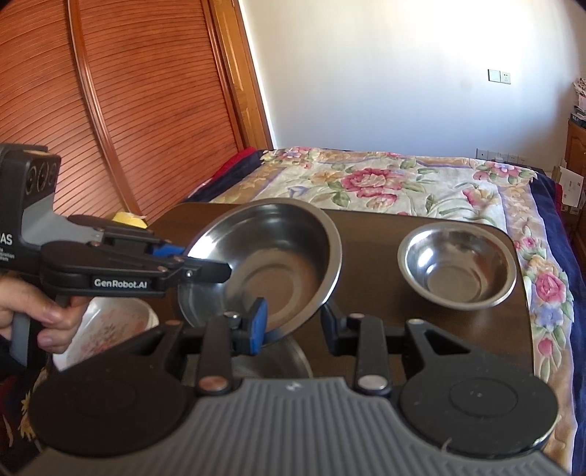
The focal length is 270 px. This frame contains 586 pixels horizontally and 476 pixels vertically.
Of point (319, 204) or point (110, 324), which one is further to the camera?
point (319, 204)

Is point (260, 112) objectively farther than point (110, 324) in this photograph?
Yes

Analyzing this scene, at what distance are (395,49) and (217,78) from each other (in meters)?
1.257

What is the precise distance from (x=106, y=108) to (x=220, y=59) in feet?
2.180

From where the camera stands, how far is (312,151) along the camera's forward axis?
4.849 feet

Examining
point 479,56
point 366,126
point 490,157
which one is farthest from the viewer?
point 366,126

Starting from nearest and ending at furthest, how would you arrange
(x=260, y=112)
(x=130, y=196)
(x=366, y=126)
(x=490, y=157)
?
(x=130, y=196) → (x=490, y=157) → (x=366, y=126) → (x=260, y=112)

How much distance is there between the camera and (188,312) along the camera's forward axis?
169mm

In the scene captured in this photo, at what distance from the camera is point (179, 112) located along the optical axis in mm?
1036

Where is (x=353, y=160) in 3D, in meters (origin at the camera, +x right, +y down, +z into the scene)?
(0.298, -0.407, 1.317)

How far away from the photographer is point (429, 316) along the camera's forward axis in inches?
9.63

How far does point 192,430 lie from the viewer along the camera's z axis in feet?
0.136

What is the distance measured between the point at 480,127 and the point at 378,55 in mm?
898

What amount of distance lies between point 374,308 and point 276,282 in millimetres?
136

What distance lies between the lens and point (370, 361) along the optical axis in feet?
0.214

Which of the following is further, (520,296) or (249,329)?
(520,296)

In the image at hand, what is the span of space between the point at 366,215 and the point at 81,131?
1004 millimetres

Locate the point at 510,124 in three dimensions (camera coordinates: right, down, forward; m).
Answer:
(1.510, -0.817, 1.318)

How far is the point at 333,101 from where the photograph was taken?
1961mm

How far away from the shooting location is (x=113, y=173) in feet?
2.750

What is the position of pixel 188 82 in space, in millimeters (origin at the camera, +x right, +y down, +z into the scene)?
(-491, -732, 1029)

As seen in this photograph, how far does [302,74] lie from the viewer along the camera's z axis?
192.8 cm

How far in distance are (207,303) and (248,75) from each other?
2.371 meters
